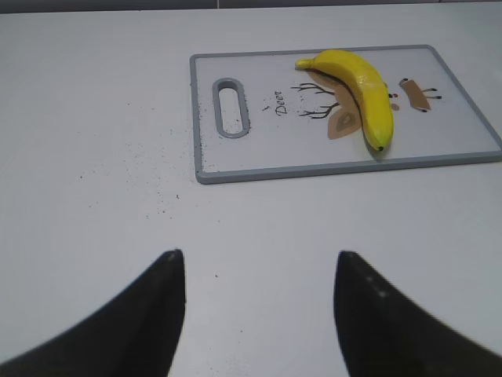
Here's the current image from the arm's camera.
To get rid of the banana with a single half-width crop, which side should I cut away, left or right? Right.
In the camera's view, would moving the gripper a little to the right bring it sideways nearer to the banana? Yes.
